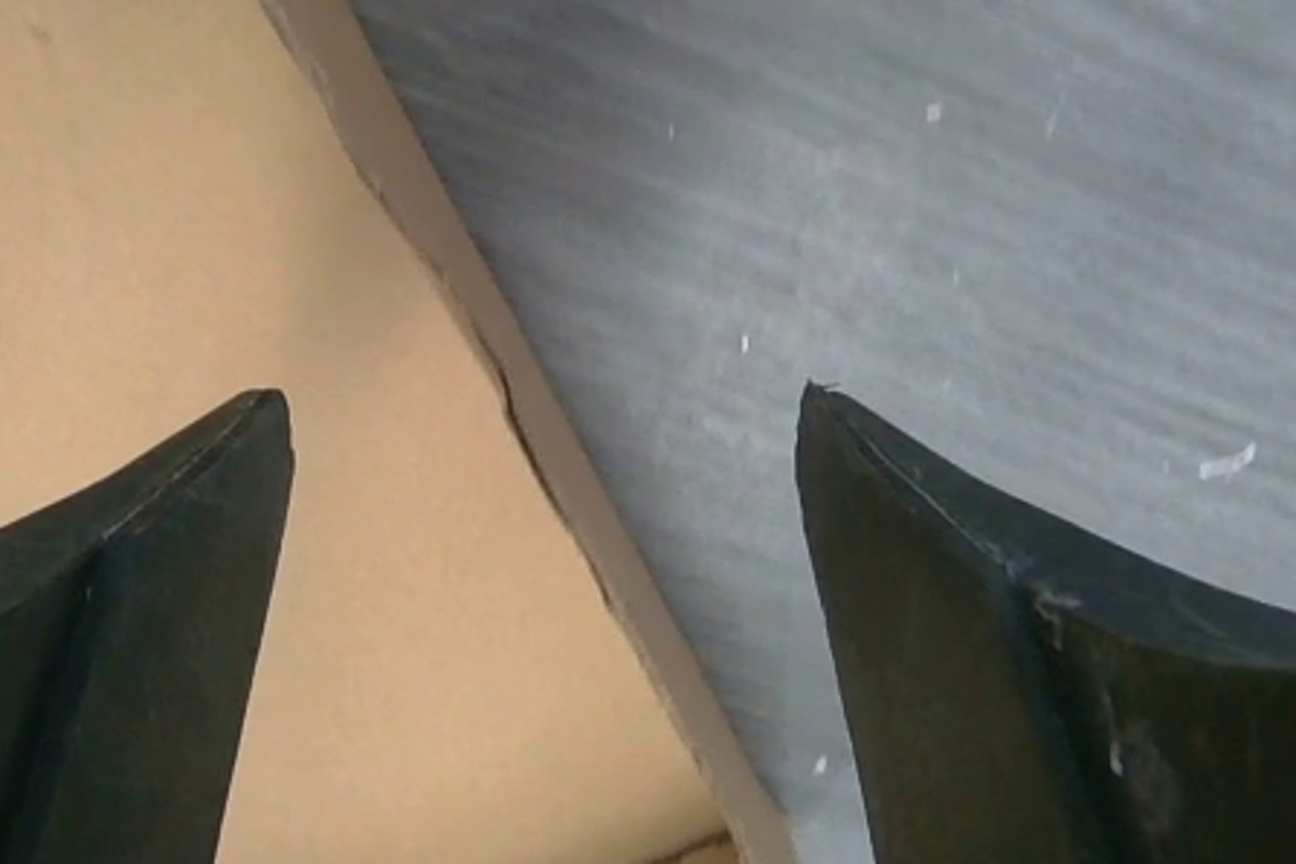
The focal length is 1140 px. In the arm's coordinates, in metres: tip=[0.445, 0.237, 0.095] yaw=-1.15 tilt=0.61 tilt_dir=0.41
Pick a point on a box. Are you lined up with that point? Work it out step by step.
Box: pixel (33, 160)
Going straight down, the gripper lands at: (535, 255)
Gap right in the picture ~ -0.098 m
Gap up in the picture ~ 0.020 m
Picture right, in the arm's axes = (cos(yaw), sin(yaw)) = (cos(-1.15), sin(-1.15)) = (0.408, -0.913)
Picture up, in the arm's axes = (-sin(yaw), cos(yaw)) = (0.913, 0.408)
Move = gap right * picture right + gap up * picture up = -0.098 * (0.408, -0.913) + 0.020 * (0.913, 0.408) = (-0.022, 0.098) m
Target = tip + move = (0.445, 0.237) + (-0.022, 0.098) = (0.423, 0.335) m
Length of the move = sqrt((-0.022)**2 + 0.098**2) = 0.100 m
Lined up (within 0.02 m)? 0.100 >= 0.02, so no
